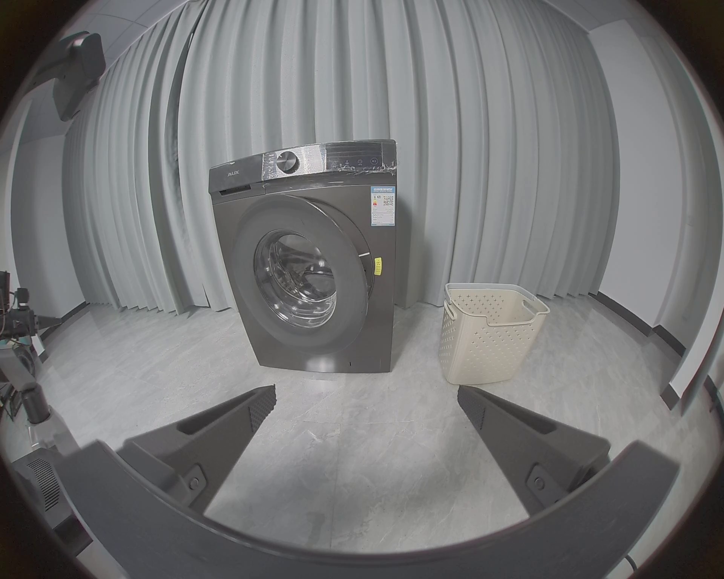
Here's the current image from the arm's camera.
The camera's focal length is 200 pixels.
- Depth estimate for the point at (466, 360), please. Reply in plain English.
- From the viewpoint of this photo, the point at (466, 360) is 63.8cm away.
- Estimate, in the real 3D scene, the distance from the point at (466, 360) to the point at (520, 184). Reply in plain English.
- The distance separating the point at (466, 360) and the point at (520, 184) is roughly 113.6cm.
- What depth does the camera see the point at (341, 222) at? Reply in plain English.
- The point at (341, 222) lies at roughly 53.8cm from the camera.
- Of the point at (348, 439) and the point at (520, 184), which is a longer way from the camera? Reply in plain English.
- Ranking the point at (348, 439) and the point at (520, 184) by depth, the farther comes out as the point at (520, 184).
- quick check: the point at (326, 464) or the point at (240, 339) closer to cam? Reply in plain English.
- Comparing the point at (326, 464) and the point at (240, 339), the smaller distance from the camera belongs to the point at (326, 464).
